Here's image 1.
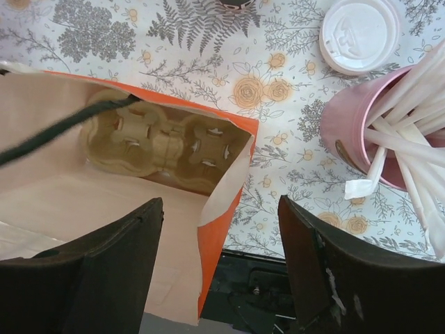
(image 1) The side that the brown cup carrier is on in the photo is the left.
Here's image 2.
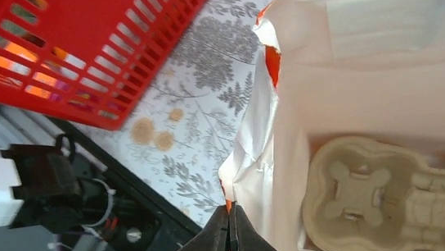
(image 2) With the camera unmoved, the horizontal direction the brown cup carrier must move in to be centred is left.
